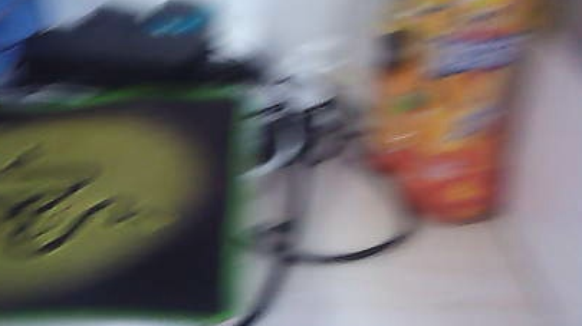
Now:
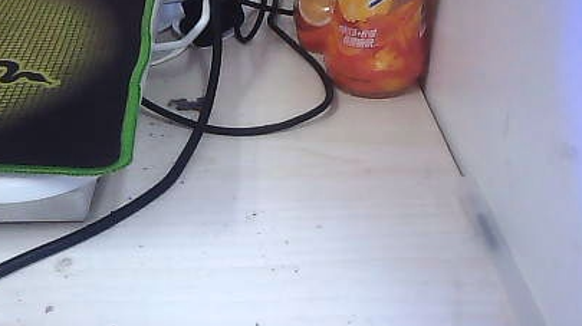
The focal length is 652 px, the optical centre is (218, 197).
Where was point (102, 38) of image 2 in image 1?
[197, 178]
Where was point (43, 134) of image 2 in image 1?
[152, 279]
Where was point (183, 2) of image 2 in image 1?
[261, 129]
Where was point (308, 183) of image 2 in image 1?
[394, 316]
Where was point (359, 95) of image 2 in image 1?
[437, 222]
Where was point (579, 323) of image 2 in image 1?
out of view
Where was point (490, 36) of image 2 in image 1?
[573, 182]
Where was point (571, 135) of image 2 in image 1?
out of view
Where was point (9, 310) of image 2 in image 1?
out of view
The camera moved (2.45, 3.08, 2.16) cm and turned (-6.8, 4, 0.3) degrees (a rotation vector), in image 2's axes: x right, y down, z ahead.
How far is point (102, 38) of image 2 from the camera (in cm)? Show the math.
In image 1: (197, 178)
Lens distortion: small
Without the rotation = (197, 178) rotated by (6.8, -4, -0.3) degrees = (150, 100)
Shift in y = 100 - 38 = 62 px
Pixels from centre = 100 - 197 = -97 px
Depth = (focal length * move down - pixels from centre * move ahead) / shift = (652 * 3.08 - (-97) * 2.16) / 62 = (2008.16 - (-209.52)) / 62 = 2217.68 / 62 = 35.8 cm
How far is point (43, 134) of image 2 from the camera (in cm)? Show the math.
In image 1: (152, 279)
Lens distortion: small
Without the rotation = (152, 279) rotated by (6.8, -4, -0.3) degrees = (106, 202)
Shift in y = 202 - 134 = 68 px
Pixels from centre = 202 - 197 = 5 px
Depth = (focal length * move down - pixels from centre * move ahead) / shift = (652 * 3.08 - 5 * 2.16) / 68 = (2008.16 - 10.8) / 68 = 1997.36 / 68 = 29.4 cm
